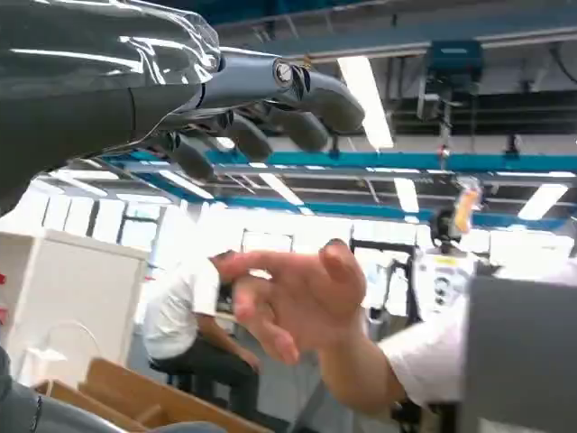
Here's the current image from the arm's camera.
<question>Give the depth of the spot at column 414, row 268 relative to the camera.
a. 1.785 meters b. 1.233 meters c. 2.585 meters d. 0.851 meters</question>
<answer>a.</answer>
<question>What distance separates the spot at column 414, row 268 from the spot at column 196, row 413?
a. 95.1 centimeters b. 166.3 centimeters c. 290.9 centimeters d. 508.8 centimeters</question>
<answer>b.</answer>
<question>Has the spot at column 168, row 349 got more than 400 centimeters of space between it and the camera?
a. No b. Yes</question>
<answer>a.</answer>
